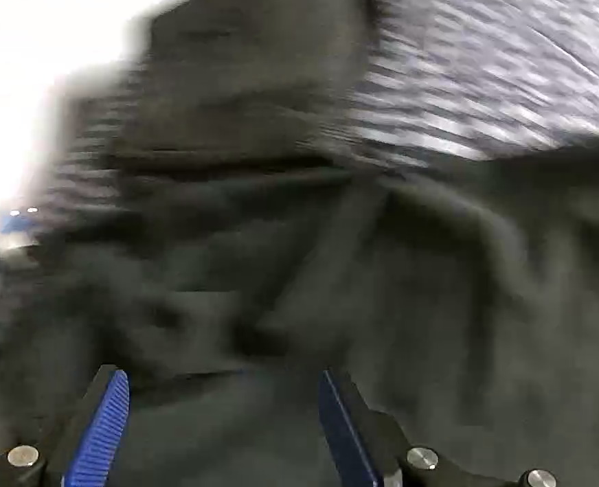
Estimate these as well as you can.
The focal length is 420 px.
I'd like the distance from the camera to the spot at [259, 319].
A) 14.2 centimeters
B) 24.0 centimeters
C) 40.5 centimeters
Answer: B) 24.0 centimeters
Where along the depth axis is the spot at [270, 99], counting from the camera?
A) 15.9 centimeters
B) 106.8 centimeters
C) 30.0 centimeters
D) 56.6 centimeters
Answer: C) 30.0 centimeters
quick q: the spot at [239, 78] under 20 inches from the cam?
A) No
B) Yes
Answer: B) Yes
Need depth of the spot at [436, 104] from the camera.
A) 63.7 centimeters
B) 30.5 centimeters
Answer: B) 30.5 centimeters
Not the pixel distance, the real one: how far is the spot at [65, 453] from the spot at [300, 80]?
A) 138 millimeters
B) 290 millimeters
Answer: B) 290 millimeters
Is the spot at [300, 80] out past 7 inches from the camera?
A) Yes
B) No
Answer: A) Yes
